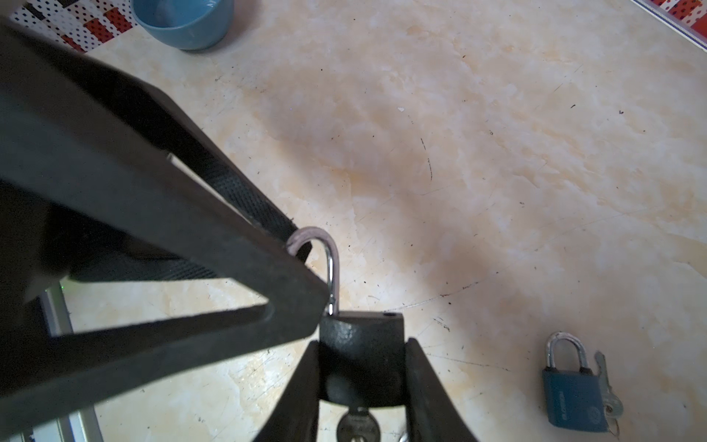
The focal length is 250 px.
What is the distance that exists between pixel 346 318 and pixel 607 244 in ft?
0.888

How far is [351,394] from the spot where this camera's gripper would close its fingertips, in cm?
1.2

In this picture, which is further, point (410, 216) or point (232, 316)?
point (410, 216)

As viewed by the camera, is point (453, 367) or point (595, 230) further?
point (595, 230)

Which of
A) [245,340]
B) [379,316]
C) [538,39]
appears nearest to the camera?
[245,340]

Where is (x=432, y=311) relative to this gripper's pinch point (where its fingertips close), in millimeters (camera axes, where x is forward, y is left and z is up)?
(126, -67, -29)

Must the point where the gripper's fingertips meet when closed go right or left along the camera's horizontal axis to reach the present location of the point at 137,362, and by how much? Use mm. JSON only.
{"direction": "left", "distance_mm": 44}

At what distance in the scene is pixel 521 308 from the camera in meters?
0.217

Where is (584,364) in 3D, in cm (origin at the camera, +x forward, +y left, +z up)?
(19.8, -18.1, -11.2)

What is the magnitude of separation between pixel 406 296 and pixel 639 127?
0.968 feet

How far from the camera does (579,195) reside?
0.242 meters

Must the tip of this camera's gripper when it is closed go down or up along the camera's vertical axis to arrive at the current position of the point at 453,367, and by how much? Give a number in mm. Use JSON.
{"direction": "down", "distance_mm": 68}

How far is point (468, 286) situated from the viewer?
225 millimetres

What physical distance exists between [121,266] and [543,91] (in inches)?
14.79

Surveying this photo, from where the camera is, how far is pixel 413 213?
24.6cm

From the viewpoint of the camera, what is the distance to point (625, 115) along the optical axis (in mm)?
262

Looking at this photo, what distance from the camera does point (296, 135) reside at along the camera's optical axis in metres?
0.278

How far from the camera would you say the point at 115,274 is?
0.087m

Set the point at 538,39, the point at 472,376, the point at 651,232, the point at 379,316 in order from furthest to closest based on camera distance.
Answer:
the point at 538,39 > the point at 651,232 > the point at 472,376 > the point at 379,316

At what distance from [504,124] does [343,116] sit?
175 mm

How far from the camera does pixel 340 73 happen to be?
299 mm

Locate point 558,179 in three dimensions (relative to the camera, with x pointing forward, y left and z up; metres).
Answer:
(0.247, -0.200, 0.034)

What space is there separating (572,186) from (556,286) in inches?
3.79

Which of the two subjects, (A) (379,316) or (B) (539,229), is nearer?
(A) (379,316)

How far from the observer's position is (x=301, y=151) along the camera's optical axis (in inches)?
10.71

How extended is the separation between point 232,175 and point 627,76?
1.359 feet

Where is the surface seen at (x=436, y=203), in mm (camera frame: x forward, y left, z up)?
(247, -78, 12)
